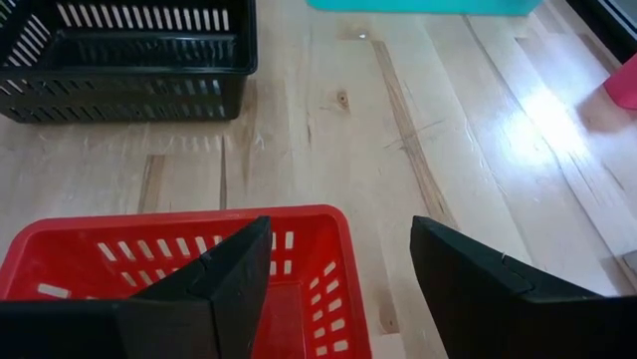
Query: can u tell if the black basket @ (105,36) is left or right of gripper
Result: Left.
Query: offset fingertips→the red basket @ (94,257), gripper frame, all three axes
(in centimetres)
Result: Left: 9.6cm, down: 1.7cm, forward: 0.9cm.
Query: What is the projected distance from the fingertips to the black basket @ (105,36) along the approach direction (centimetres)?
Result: 16.3cm.
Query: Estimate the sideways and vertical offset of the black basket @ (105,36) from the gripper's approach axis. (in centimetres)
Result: Left: 16.7cm, up: 7.0cm.
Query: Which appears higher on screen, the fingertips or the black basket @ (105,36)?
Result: The black basket @ (105,36).
